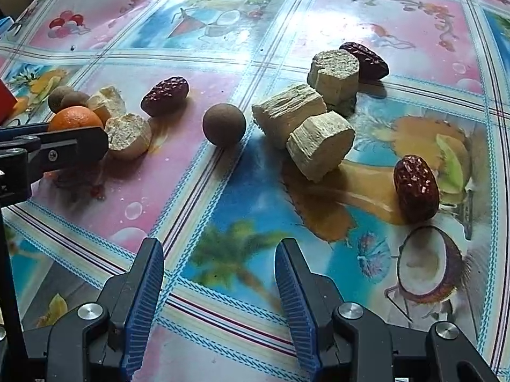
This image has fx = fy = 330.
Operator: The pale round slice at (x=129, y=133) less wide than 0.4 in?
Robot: no
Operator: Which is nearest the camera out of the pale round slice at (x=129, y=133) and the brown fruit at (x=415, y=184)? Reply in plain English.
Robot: Pretty sure it's the brown fruit.
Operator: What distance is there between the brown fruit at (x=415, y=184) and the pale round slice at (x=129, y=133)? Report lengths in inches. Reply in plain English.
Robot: Somewhere around 5.6 in.
